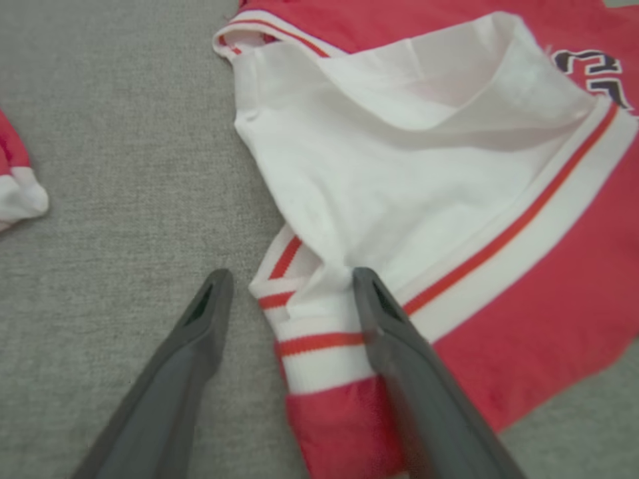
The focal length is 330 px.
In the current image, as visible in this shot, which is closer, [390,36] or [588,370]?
[588,370]

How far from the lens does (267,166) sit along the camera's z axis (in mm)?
109

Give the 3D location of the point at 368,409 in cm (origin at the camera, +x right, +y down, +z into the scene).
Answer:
(1.2, 4.1, 7.7)

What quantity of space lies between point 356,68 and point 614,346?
0.13 m

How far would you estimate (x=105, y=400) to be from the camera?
76 mm

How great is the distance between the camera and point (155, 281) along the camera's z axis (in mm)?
93

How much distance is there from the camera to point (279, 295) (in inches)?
3.63

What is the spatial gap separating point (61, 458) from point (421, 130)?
0.457ft

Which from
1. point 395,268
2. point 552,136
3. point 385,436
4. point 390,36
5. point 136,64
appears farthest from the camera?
point 390,36

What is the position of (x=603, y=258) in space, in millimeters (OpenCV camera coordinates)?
(89, 6, 103)

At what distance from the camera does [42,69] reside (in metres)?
0.14

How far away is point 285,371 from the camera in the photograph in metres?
0.08

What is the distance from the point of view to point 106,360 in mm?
80

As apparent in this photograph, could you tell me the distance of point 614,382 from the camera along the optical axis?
0.10 m

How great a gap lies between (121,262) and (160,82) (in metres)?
0.09

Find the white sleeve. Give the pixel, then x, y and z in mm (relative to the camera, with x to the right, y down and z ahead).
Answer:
(408, 134), at (31, -36, 116)

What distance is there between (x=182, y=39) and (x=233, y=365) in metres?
0.16

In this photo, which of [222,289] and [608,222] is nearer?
[222,289]
